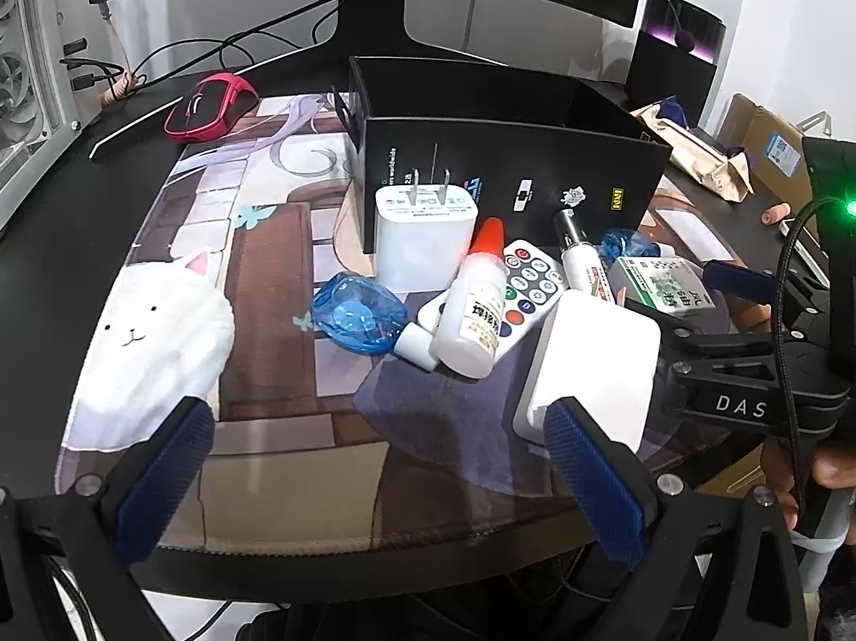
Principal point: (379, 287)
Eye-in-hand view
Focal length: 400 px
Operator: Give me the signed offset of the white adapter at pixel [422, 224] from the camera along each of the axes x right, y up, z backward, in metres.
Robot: (0.017, 0.024, -0.156)
